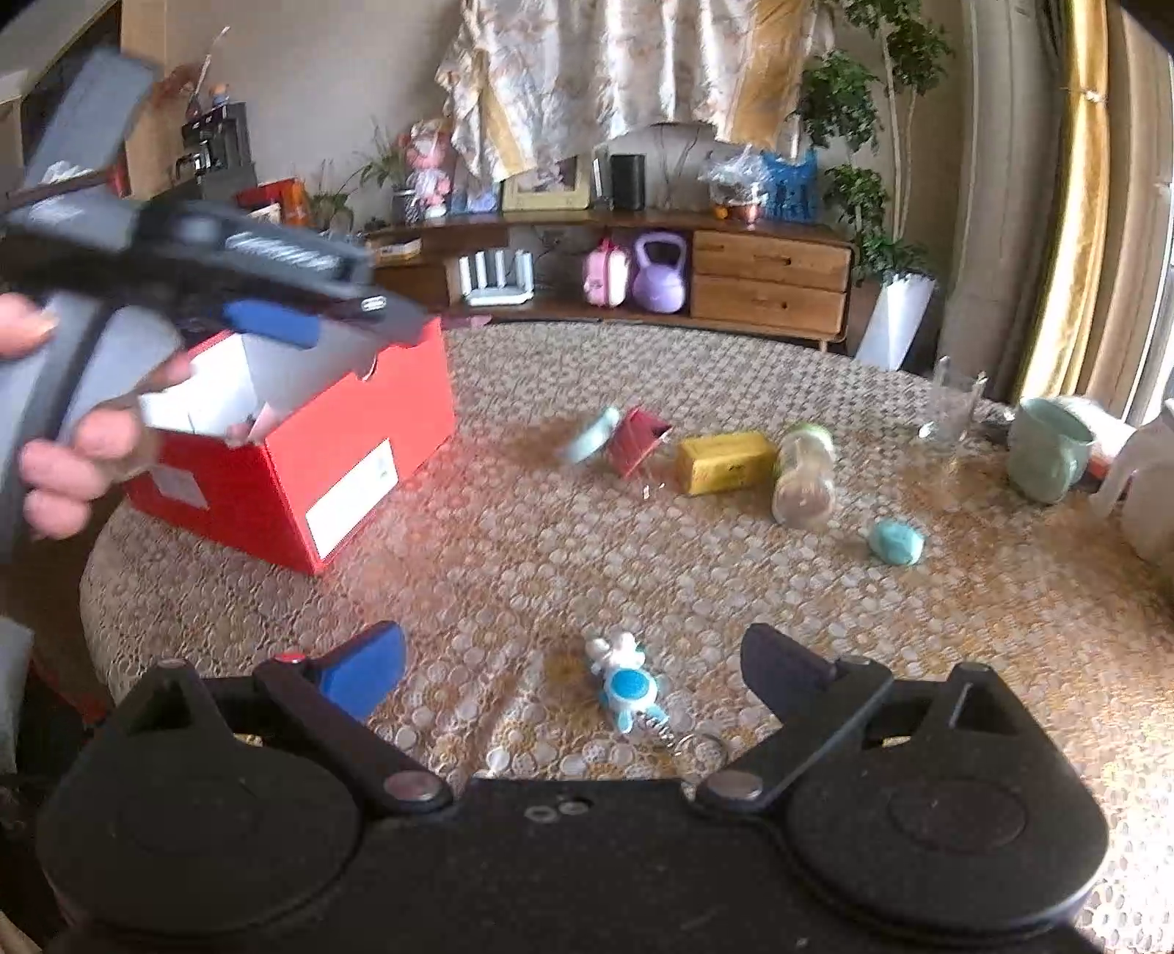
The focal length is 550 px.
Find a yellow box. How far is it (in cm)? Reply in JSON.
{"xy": [719, 461], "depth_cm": 38.4}
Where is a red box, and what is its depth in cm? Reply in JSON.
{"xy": [287, 498], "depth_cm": 30.1}
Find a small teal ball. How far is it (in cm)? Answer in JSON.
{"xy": [894, 541], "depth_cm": 32.0}
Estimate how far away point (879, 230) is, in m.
1.444
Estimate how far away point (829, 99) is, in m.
1.197
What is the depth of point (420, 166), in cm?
176.9
